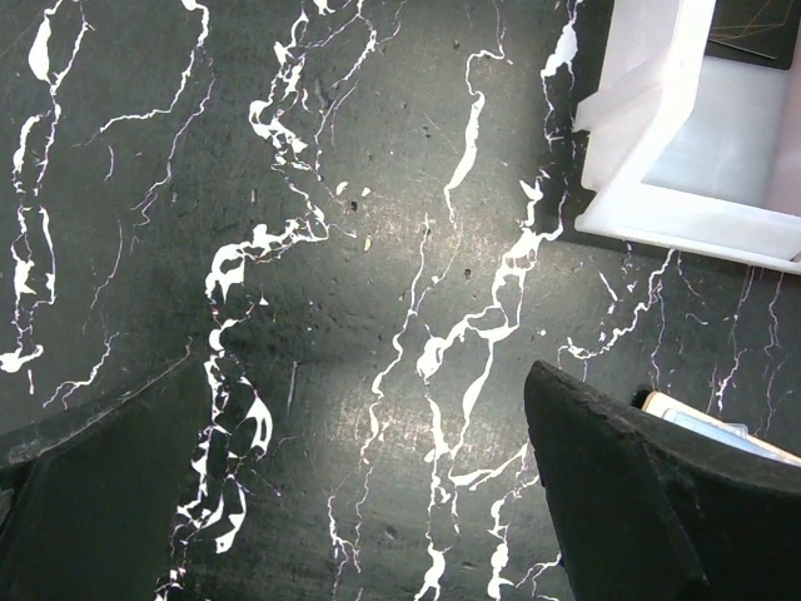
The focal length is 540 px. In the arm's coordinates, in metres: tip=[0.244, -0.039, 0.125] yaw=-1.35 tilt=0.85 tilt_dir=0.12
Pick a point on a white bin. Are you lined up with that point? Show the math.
White bin: at (650, 113)
Where the gripper would land if lowered straight down: (337, 334)
Offset right in the image ~ 0.112 m
Offset up in the image ~ 0.088 m
Image right, in the arm's axes = (cos(yaw), sin(yaw)) = (cos(-1.35), sin(-1.35)) = (0.219, -0.976)
Image up, in the arm's axes = (-sin(yaw), cos(yaw)) = (0.976, 0.219)
Move = offset right * image right + offset up * image up = 0.112 * (0.219, -0.976) + 0.088 * (0.976, 0.219) = (0.110, -0.090) m
Goal = tip + move = (0.244, -0.039) + (0.110, -0.090) = (0.354, -0.129) m
Distance to move = sqrt(0.110**2 + (-0.090)**2) = 0.142 m
Lined up (within 0.02 m)? 0.142 >= 0.02, so no
